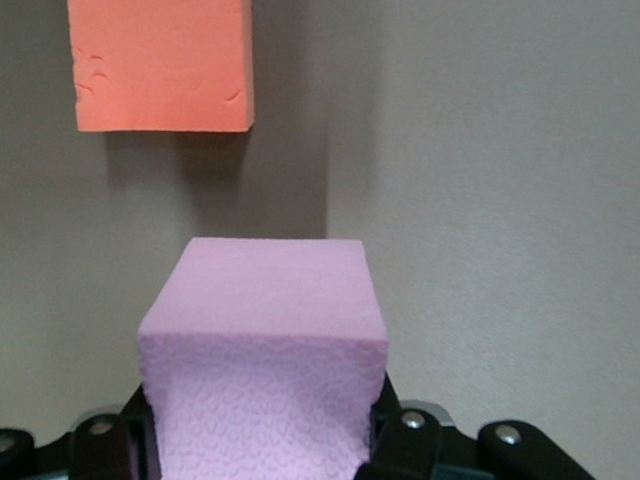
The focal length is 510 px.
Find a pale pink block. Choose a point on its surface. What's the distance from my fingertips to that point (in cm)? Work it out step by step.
Where the fingertips would meet: pixel (270, 370), depth ≈ 16.4 cm
Pale pink block: pixel (265, 344), depth ≈ 12.0 cm
Ahead = object depth − fingertip depth = 12.0 − 16.4 = -4.4 cm
Right of the fingertips ≈ 0.2 cm
Down from the fingertips ≈ -2.2 cm
Total distance = √(ahead² + right² + down²) = √((-4.4)² + 0.2² + (-2.2)²) = 4.9 cm
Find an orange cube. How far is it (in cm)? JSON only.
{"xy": [160, 17], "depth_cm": 17.8}
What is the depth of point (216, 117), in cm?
18.4
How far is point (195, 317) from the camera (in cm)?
12.5
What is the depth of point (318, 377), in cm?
12.2
